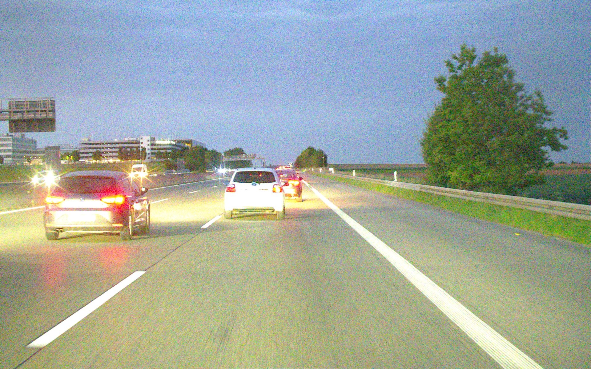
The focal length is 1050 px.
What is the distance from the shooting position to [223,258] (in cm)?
1765

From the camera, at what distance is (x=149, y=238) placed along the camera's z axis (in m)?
22.7

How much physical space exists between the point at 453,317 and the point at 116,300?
3892 mm

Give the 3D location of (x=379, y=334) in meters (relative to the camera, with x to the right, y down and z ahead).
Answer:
(0.79, 1.41, 9.69)

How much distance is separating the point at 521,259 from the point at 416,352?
9279 mm

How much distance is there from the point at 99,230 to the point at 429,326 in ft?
34.1

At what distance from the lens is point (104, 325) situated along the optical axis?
10202mm

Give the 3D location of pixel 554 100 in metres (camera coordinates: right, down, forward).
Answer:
(13.09, -4.01, 52.82)

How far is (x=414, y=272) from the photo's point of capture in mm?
15399

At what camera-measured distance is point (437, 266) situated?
1640 cm

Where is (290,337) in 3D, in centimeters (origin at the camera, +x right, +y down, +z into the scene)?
(-2, 141, 959)

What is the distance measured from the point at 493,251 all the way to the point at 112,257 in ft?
22.4

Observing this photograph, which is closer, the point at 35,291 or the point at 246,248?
the point at 35,291

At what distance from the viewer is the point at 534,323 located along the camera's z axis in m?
10.4

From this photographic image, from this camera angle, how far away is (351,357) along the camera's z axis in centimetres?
855

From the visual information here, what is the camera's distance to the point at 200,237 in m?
22.8

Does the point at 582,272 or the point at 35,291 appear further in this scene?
the point at 582,272

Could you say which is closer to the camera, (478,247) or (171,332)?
(171,332)

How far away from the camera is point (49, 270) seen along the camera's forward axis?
51.3ft

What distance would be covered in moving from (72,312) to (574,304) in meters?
5.56

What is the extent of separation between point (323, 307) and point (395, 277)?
332 centimetres

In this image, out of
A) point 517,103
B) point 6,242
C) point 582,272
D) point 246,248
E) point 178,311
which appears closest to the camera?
point 178,311

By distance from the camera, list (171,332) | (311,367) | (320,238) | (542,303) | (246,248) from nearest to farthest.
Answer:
(311,367) → (171,332) → (542,303) → (246,248) → (320,238)
